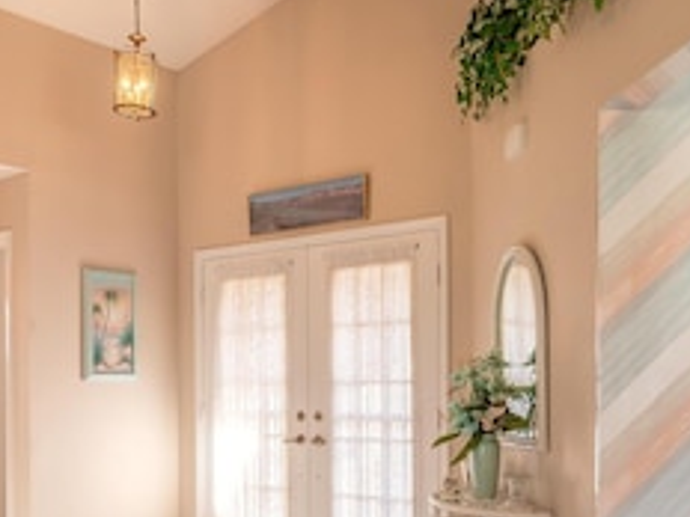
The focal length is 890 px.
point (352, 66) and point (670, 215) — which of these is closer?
point (670, 215)

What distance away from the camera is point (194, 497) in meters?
5.73

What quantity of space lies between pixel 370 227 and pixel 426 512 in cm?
160

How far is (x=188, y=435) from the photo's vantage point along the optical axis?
19.2ft

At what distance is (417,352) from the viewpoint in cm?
473

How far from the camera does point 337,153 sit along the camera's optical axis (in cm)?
523

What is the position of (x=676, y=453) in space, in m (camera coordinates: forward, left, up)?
(2.94, -1.14, -0.67)

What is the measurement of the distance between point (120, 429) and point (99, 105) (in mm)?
2018

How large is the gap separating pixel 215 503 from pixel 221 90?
2654 millimetres

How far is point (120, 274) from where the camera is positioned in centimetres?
572

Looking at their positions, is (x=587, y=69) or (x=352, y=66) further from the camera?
(x=352, y=66)

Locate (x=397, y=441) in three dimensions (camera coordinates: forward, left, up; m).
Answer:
(4.76, -0.29, -1.01)

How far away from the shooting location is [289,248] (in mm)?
5407

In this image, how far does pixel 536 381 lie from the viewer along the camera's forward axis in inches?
136

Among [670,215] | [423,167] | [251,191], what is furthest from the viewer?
[251,191]

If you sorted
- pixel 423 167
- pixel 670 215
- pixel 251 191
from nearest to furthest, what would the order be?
pixel 670 215
pixel 423 167
pixel 251 191

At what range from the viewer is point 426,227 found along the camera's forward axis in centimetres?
474

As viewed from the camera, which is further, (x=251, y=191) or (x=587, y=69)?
(x=251, y=191)

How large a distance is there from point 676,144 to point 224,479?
3.64 m

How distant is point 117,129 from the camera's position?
5864 mm

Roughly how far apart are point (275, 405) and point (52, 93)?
89.2 inches

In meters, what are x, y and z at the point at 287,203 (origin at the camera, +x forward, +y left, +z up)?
(5.42, 0.33, 0.30)

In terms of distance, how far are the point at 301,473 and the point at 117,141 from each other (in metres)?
2.41
